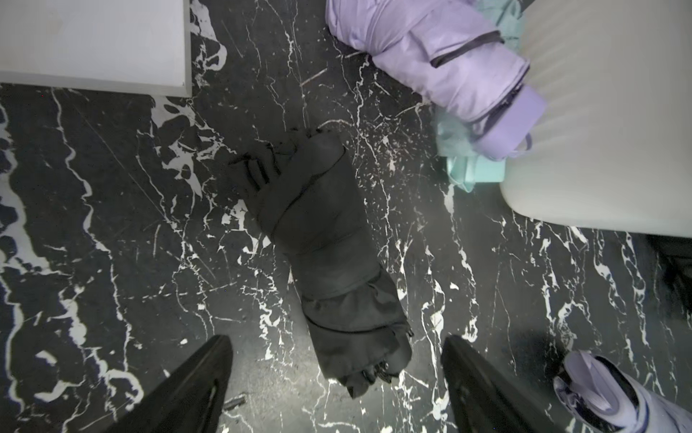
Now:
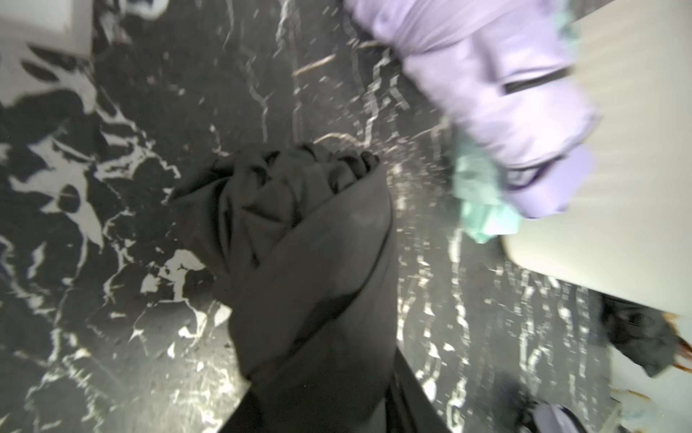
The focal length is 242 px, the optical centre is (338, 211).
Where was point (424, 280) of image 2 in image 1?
[420, 226]
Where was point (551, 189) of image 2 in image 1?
[505, 131]
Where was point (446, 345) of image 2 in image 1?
[451, 284]
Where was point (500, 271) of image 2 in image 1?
[504, 222]
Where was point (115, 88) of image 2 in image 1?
[203, 111]
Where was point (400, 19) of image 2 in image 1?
[364, 34]
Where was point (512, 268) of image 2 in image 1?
[521, 220]
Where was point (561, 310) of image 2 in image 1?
[599, 267]
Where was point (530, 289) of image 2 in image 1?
[545, 241]
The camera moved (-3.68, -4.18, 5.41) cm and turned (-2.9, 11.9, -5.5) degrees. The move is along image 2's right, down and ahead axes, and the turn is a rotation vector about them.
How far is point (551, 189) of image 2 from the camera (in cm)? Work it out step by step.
Match in image 1: (505, 131)
Lens distortion: small
Without the rotation = (505, 131) rotated by (2.9, -11.9, 5.5) degrees = (448, 140)
Parallax in x = 448 − 551 = -103 px
Pixels from centre = 448 − 338 = 110 px
Depth = (focal length × move right − pixels from centre × move ahead) ÷ parallax = (242 × (-3.68) − 110 × 5.41) ÷ (-103) = (-890.56 − 595.1) ÷ (-103) = -1485.66 ÷ (-103) = 14.4 cm
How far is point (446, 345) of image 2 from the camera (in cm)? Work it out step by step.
Match in image 1: (451, 284)
Lens distortion: small, but non-square pixels can throw off triangulation
Depth by eye ≈ 19.7 cm
